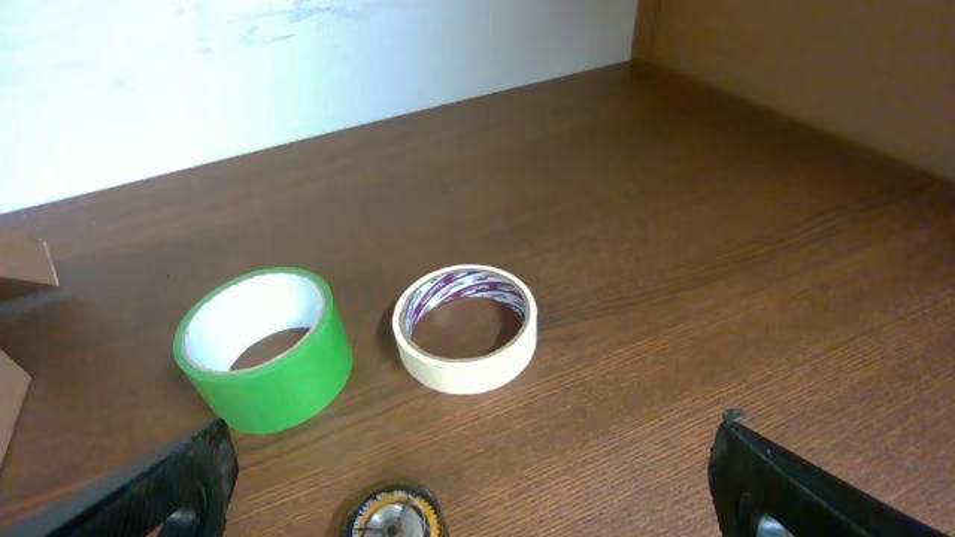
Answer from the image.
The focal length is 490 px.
how much to nudge the hand left or right for the green roll @ 266,396
Give it in m.
Answer: Estimate: 0.111 metres left.
Along the tool's pointing axis, how far past the tip is the green roll @ 266,396? Give it in m.
Answer: 0.132 metres from the fingertips.
